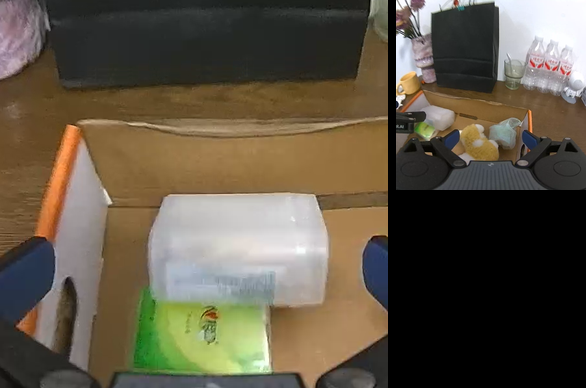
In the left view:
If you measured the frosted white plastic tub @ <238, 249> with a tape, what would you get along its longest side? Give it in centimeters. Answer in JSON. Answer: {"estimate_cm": 8.8}
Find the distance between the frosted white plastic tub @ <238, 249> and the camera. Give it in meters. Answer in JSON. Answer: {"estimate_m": 0.227}
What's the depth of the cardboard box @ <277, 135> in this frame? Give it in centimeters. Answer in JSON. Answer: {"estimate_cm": 26.7}
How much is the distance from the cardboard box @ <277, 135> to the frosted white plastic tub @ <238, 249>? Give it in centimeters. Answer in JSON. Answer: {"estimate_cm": 7.1}
